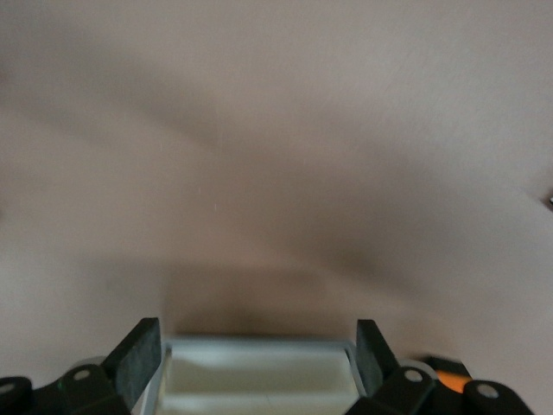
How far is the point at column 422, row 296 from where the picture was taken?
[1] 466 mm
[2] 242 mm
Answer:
1
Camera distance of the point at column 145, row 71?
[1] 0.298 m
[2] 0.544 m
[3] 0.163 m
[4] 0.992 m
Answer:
1
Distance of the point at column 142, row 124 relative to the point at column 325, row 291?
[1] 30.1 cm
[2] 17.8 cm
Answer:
1
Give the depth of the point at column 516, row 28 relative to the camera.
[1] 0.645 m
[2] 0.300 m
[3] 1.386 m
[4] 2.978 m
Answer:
2
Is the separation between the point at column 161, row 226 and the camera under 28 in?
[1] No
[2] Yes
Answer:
2
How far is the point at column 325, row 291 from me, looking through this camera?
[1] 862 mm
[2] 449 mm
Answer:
2
